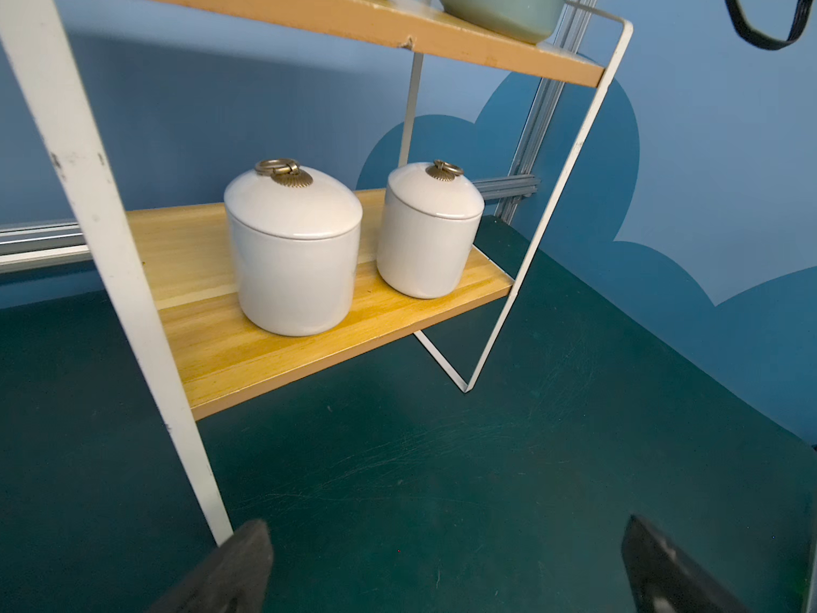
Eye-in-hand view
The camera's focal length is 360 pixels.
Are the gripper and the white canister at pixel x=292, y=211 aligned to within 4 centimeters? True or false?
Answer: false
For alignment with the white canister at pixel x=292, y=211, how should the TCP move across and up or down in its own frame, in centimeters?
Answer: Shift 8.0 centimeters left and 5.0 centimeters up.
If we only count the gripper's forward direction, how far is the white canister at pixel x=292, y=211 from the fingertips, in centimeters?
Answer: That'd be 12.9 centimeters.
